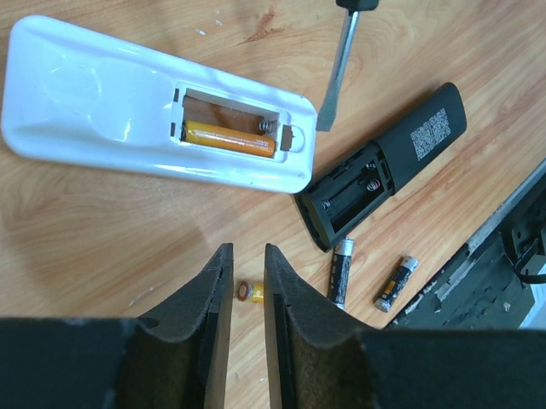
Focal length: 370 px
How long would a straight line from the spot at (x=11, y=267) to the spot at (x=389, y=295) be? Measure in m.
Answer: Somewhere around 0.208 metres.
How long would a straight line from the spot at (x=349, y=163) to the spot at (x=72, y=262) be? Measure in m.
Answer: Somewhere around 0.148 metres.
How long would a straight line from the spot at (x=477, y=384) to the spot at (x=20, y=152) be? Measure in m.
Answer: Somewhere around 0.138 metres.
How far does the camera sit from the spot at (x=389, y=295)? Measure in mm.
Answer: Roughly 242 millimetres.
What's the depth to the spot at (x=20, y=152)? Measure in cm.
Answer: Its depth is about 11.8 centimetres.
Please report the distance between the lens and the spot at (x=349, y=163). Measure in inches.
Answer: Estimated at 8.3 inches.
